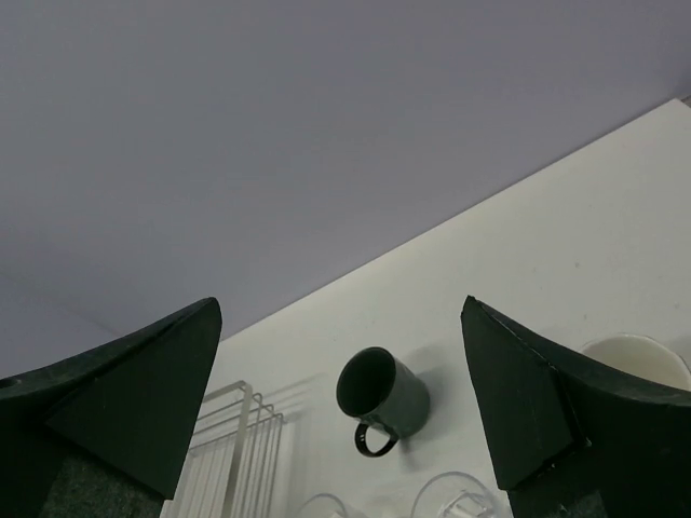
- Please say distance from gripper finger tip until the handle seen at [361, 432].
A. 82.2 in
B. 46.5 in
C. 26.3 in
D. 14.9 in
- D
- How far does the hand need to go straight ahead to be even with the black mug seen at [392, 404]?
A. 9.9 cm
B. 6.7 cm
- A
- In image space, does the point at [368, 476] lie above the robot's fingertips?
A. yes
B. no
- B
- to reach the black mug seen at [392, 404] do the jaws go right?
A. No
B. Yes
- B
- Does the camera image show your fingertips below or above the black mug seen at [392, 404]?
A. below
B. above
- B
